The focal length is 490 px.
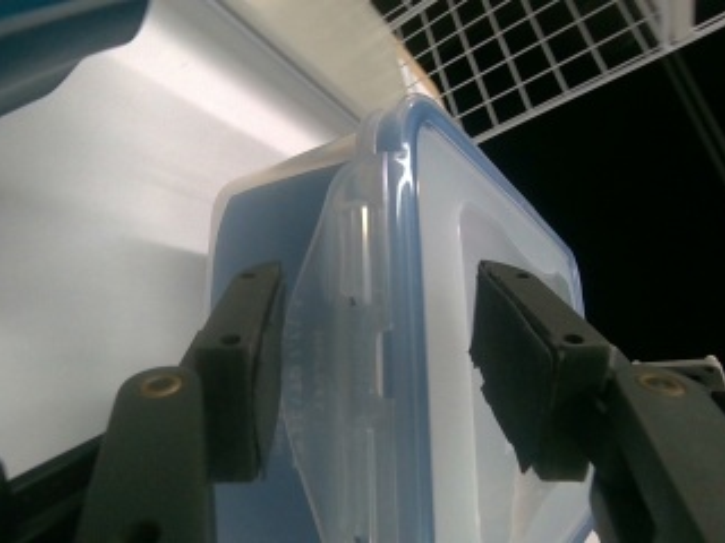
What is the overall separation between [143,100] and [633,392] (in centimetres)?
17.0

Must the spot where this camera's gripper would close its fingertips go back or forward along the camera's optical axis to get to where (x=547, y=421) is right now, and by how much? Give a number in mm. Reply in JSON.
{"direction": "back", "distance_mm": 38}

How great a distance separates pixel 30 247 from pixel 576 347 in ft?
0.413

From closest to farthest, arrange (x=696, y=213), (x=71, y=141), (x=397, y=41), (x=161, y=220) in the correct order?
(x=71, y=141) < (x=161, y=220) < (x=397, y=41) < (x=696, y=213)

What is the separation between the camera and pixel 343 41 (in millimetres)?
322

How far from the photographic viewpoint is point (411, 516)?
7.8 cm

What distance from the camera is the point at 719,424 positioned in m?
0.061

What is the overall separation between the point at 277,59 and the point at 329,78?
36 millimetres

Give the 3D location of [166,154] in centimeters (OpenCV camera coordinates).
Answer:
(-7.0, -4.1, 17.0)

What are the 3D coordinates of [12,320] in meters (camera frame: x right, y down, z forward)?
(-0.083, 0.012, 0.111)

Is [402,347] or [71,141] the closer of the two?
[402,347]

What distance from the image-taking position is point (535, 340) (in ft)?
0.256

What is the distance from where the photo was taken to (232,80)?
22.0cm

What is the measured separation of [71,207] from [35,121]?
26mm

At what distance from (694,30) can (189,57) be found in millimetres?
305

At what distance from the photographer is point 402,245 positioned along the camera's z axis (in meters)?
0.084

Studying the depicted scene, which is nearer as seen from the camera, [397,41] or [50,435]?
[50,435]

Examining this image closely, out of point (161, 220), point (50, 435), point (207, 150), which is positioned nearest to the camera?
point (50, 435)

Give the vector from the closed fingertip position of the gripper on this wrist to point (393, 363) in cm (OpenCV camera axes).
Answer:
(0.2, 0.7, -3.3)

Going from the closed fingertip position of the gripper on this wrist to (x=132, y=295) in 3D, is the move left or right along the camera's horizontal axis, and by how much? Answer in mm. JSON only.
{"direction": "left", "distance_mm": 71}

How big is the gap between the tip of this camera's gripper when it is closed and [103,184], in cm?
9.3

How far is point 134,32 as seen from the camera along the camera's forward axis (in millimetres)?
94

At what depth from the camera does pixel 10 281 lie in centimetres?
11.3

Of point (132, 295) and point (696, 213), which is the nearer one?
point (132, 295)

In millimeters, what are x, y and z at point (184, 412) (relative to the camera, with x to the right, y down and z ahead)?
(-23, 18, 61)

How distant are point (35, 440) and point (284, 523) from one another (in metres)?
0.065

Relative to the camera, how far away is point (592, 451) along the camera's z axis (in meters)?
0.072
